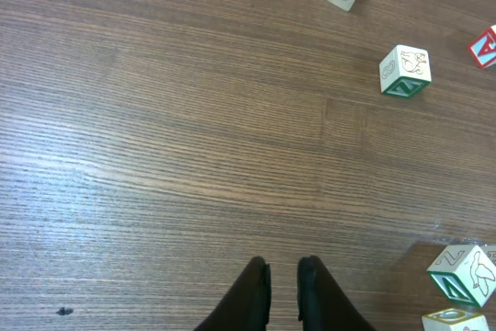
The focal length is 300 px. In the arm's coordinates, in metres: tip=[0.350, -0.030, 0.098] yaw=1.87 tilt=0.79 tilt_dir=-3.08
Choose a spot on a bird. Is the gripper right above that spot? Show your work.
Bird: pixel (482, 275)
Spot straight below the gripper: (247, 266)
Gap right in the image ~ 0.159 m
Gap up in the image ~ -0.005 m
Image right, in the arm's axes = (cos(yaw), sin(yaw)) = (cos(1.87), sin(1.87)) = (-0.295, 0.956)
Image up, in the arm's axes = (-sin(yaw), cos(yaw)) = (-0.956, -0.295)
Move = gap right * image right + gap up * image up = 0.159 * (-0.295, 0.956) + (-0.005) * (-0.956, -0.295) = (-0.042, 0.153) m
New position = tip + move = (0.350, -0.030) + (-0.042, 0.153) = (0.308, 0.123) m
Length of the move = sqrt((-0.042)**2 + 0.153**2) = 0.159 m
Lined up (within 0.02 m)? 0.159 >= 0.02, so no
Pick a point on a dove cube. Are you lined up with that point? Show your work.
Dove cube: pixel (464, 272)
Spot straight below the gripper: (247, 266)
Gap right in the image ~ 0.144 m
Gap up in the image ~ -0.004 m
Image right, in the arm's axes = (cos(yaw), sin(yaw)) = (cos(1.87), sin(1.87)) = (-0.295, 0.956)
Image up, in the arm's axes = (-sin(yaw), cos(yaw)) = (-0.956, -0.295)
Move = gap right * image right + gap up * image up = 0.144 * (-0.295, 0.956) + (-0.004) * (-0.956, -0.295) = (-0.039, 0.139) m
New position = tip + move = (0.350, -0.030) + (-0.039, 0.139) = (0.311, 0.109) m
Length of the move = sqrt((-0.039)**2 + 0.139**2) = 0.144 m
Lined up (within 0.02 m)? 0.144 >= 0.02, so no
